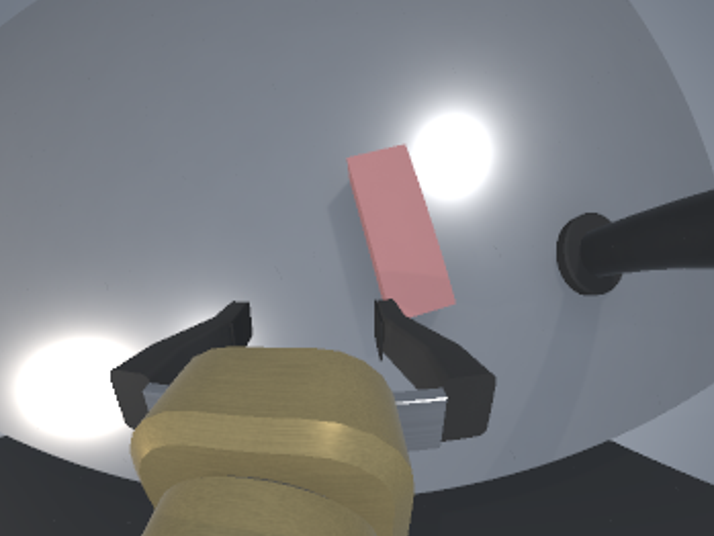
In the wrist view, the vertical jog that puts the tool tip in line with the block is 2.9 cm up.
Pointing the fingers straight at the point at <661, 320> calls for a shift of 40.9 cm right and 8.0 cm down.
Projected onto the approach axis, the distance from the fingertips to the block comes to 11.3 cm.
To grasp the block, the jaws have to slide right.
